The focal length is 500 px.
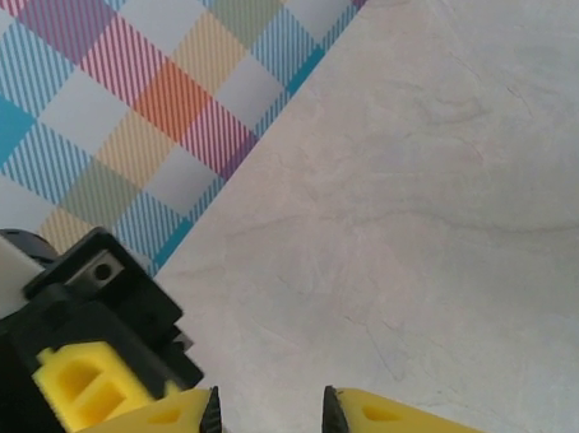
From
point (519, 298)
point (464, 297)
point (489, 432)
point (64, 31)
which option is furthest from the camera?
point (64, 31)

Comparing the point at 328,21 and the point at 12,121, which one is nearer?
the point at 12,121

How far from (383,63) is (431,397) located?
0.423m

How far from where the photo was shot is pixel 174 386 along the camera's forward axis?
0.121m

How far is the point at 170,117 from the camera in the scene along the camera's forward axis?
729 mm

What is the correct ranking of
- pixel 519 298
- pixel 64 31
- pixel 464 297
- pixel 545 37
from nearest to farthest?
pixel 519 298, pixel 464 297, pixel 545 37, pixel 64 31

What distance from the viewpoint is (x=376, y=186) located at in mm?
532

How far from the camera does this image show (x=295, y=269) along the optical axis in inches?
21.53

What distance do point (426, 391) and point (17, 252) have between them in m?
0.319

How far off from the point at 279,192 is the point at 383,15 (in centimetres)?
29.1

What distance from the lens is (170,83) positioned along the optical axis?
712 mm

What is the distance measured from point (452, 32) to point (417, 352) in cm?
37.6

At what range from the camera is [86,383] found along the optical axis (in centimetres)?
13.0

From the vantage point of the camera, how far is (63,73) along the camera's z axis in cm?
63.8

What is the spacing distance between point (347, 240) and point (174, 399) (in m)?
0.444

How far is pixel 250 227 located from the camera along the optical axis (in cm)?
64.4

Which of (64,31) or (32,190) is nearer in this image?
(64,31)

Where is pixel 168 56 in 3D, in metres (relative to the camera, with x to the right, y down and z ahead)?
(-0.169, -0.225, 0.698)

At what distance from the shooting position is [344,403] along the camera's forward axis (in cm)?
8.1

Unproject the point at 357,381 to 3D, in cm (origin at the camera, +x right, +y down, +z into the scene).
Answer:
(5.7, 14.0, 42.4)

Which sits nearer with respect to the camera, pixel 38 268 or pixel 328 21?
pixel 38 268

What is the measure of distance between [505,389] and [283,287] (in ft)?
0.833

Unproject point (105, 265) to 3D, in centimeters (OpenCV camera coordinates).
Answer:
(-6.2, 1.6, 16.4)
